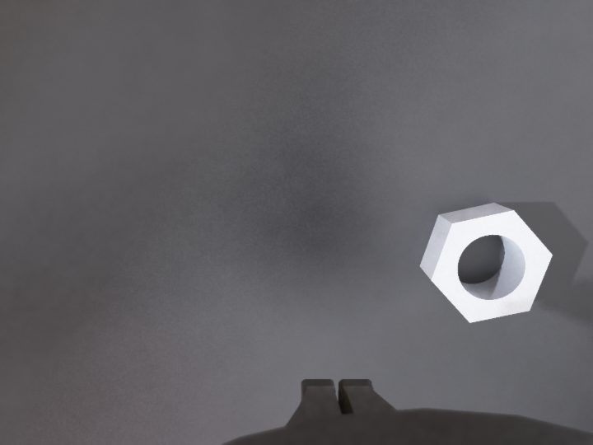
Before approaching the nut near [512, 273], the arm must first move 6.2 centimetres right and 0.6 centimetres up.
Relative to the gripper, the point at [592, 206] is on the right.
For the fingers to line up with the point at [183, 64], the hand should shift 4.4 centimetres left.
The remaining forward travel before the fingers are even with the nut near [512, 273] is 5.9 centimetres.
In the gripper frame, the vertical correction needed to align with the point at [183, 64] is 7.0 centimetres up.
